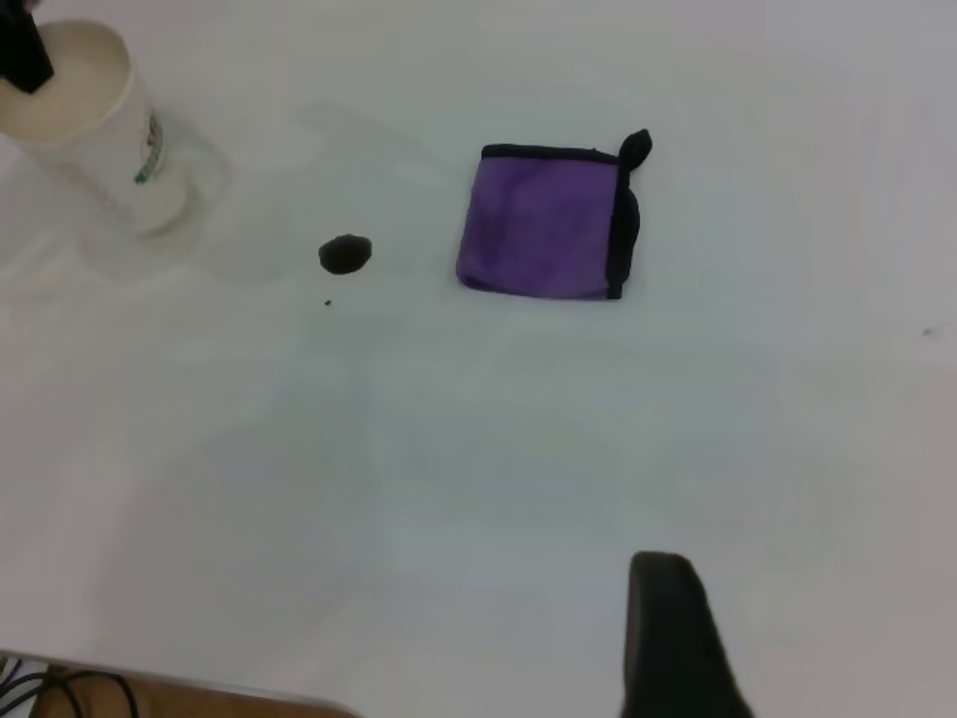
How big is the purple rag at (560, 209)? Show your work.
Real span: about 11.3 cm
Edges: (471, 196), (638, 221)
Span in pixels = sqrt((638 - 471)^2 + (221 - 196)^2) = 169 px
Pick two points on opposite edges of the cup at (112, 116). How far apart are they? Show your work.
Real span: about 6.8 cm
Edges: (67, 178), (139, 81)
Span in pixels = sqrt((139 - 67)^2 + (178 - 81)^2) = 121 px
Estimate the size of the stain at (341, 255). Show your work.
Real span: about 3.5 cm
Edges: (319, 255), (371, 255)
Span in pixels = 371 - 319 = 52 px
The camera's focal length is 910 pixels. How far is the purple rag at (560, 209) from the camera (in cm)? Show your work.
Distance = focal length * real span / span in pixels = 910 * 11.3 / 169 = 60.8 cm
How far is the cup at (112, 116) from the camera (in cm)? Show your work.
Distance = focal length * real span / span in pixels = 910 * 6.8 / 121 = 51.1 cm
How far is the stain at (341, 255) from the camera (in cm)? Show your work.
Distance = focal length * real span / span in pixels = 910 * 3.5 / 52 = 61.2 cm
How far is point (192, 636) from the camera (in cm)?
48.0
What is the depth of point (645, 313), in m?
0.56
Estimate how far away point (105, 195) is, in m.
0.54
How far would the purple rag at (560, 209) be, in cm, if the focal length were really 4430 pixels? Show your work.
Distance = focal length * real span / span in pixels = 4430 * 11.3 / 169 = 296.2 cm
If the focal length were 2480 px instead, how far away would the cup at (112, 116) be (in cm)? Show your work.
Distance = focal length * real span / span in pixels = 2480 * 6.8 / 121 = 139.4 cm
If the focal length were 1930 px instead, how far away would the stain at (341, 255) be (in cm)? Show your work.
Distance = focal length * real span / span in pixels = 1930 * 3.5 / 52 = 129.9 cm
